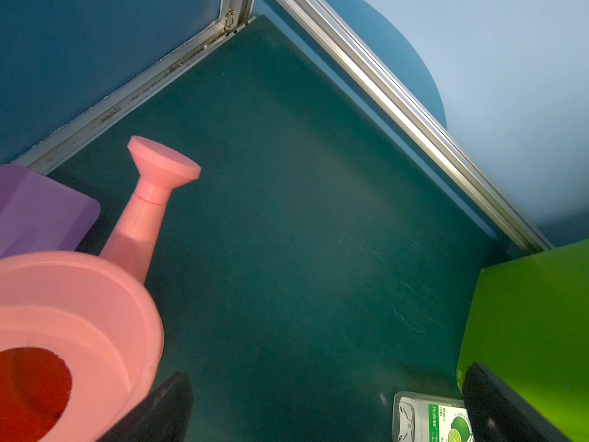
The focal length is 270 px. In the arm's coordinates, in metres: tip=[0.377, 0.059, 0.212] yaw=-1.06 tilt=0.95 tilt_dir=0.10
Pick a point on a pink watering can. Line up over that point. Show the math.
Pink watering can: at (49, 315)
Where the gripper would land: (220, 352)
Error right in the picture ≈ -0.099 m
Error up in the picture ≈ 0.021 m
Picture right, in the arm's axes = (cos(yaw), sin(yaw)) = (cos(-1.06), sin(-1.06)) = (0.489, -0.872)
Picture up, in the arm's axes = (-sin(yaw), cos(yaw)) = (0.872, 0.489)
Move = error right × picture right + error up × picture up = -0.099 × (0.489, -0.872) + 0.021 × (0.872, 0.489) = (-0.030, 0.097) m
Goal = tip + move = (0.377, 0.059) + (-0.030, 0.097) = (0.347, 0.156) m
Length of the move = √((-0.030)² + 0.097²) = 0.102 m
Lined up already (within 0.02 m)? 0.102 ≥ 0.02, so no
